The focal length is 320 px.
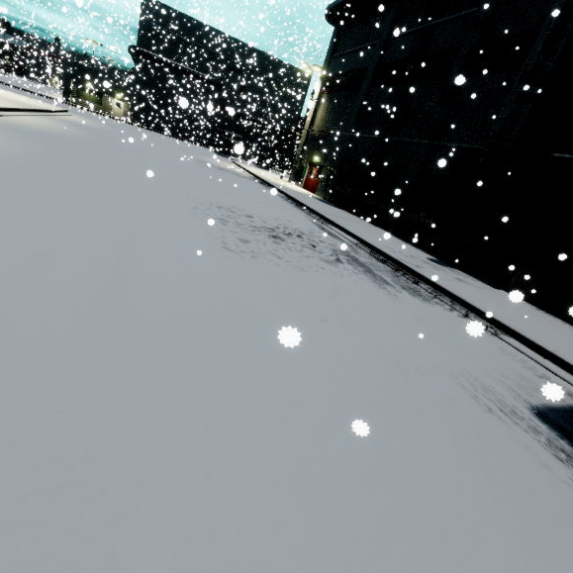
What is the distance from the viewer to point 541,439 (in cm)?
414

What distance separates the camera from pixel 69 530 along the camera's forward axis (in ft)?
5.79

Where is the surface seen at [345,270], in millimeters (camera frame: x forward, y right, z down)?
(8822, 1650, -430)

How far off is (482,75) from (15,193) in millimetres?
18164

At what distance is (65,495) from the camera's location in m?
1.91

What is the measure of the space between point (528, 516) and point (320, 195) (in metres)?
25.3

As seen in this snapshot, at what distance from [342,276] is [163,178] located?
934 cm

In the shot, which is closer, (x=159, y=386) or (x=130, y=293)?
(x=159, y=386)

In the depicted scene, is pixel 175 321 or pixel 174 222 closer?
pixel 175 321

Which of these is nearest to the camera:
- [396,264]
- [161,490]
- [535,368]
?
[161,490]

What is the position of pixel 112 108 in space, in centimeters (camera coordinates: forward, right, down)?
(4460, -2445, -2497)

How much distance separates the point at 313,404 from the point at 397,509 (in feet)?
3.82

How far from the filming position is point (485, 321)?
8236 millimetres

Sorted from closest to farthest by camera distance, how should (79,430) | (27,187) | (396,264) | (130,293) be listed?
(79,430), (130,293), (27,187), (396,264)

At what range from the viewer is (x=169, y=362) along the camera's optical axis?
3.29m

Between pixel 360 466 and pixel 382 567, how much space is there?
760 mm

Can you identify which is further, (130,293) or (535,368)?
(535,368)

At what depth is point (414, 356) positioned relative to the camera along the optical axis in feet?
17.1

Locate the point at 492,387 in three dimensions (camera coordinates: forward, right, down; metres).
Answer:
(5.08, 3.29, 1.62)

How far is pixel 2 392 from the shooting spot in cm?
240

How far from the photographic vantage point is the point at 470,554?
7.84 feet

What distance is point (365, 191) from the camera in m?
21.0

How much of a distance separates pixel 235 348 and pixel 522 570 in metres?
3.16
